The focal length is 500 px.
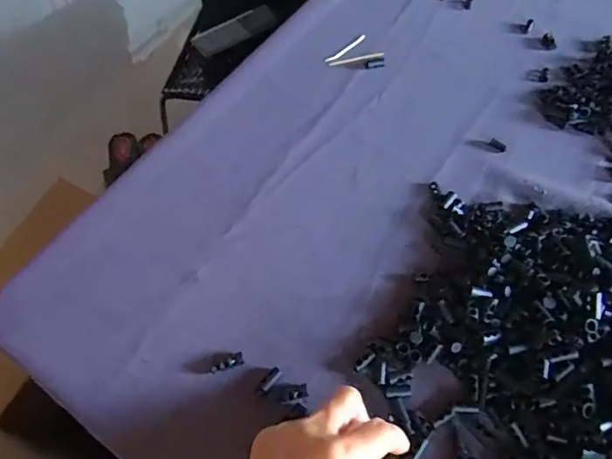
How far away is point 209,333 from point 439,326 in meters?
0.169

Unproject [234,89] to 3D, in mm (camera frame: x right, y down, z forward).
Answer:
(-71, -138, 492)

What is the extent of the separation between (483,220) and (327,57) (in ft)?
0.800

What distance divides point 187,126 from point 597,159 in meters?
0.374

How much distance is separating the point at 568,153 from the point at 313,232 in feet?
0.799

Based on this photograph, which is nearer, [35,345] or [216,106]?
[35,345]

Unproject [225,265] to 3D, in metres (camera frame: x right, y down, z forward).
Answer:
(-0.065, 0.029, 0.405)

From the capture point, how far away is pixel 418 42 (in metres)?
0.533

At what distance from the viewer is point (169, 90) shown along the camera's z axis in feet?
2.467

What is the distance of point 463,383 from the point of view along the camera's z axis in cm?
34.1

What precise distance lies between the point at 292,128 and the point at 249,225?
0.364 ft

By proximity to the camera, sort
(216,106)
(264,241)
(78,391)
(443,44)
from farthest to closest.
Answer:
(443,44)
(216,106)
(264,241)
(78,391)

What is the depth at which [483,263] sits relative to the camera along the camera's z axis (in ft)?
1.237

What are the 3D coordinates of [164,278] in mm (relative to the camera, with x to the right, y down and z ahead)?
(-113, 39, 398)

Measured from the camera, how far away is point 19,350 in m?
0.374

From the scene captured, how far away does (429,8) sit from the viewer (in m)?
0.561

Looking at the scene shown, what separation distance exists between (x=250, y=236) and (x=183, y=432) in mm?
160

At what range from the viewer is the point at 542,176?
1.441 ft

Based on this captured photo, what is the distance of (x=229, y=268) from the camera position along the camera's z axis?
1.325 feet

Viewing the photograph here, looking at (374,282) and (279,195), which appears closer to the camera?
(374,282)

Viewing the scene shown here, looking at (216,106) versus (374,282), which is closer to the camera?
(374,282)

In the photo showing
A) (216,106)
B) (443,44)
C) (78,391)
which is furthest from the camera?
(443,44)

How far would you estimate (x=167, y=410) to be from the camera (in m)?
0.348
